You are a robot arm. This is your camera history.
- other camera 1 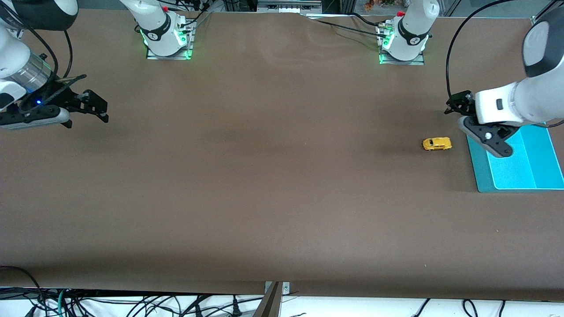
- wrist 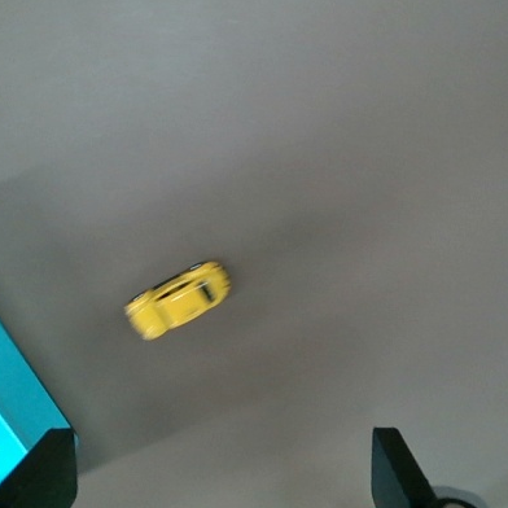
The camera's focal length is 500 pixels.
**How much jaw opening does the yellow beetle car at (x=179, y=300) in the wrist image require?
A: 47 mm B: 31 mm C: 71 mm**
A

